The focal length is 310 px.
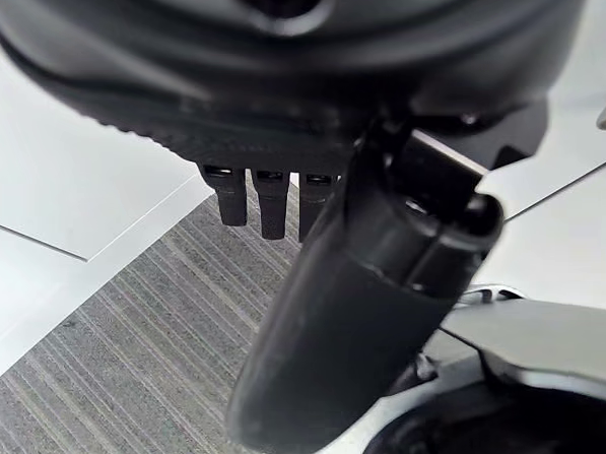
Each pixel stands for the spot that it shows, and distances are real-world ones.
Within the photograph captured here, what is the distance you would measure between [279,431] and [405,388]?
32 millimetres

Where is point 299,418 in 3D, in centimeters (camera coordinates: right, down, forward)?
(-0.1, 4.4, 6.8)

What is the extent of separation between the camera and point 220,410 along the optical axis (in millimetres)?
574

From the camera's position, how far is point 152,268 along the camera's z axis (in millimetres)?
654

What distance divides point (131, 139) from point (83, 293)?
1.186 ft

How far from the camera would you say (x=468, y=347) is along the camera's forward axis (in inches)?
2.19

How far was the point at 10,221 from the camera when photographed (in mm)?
374

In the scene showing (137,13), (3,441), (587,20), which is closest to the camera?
(137,13)

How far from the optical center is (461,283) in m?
0.05

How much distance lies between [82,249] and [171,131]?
0.55 meters

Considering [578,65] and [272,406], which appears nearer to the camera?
[272,406]

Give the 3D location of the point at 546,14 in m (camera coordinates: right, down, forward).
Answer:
(0.032, -0.028, 0.040)

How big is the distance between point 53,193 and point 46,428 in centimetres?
47.6

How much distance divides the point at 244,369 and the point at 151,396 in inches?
25.34

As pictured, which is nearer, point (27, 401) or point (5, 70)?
point (5, 70)

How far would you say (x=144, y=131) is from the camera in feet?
0.23

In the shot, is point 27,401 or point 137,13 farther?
point 27,401

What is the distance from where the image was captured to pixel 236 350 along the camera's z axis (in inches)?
23.90

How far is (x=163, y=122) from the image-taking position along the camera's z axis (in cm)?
6.3

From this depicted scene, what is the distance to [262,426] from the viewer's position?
0.232 ft

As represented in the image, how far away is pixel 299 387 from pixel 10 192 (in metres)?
0.43

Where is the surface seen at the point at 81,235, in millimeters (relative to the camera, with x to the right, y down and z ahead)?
(-330, 13, 482)

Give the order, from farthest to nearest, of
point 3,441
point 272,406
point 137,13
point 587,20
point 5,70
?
point 3,441 → point 5,70 → point 587,20 → point 272,406 → point 137,13
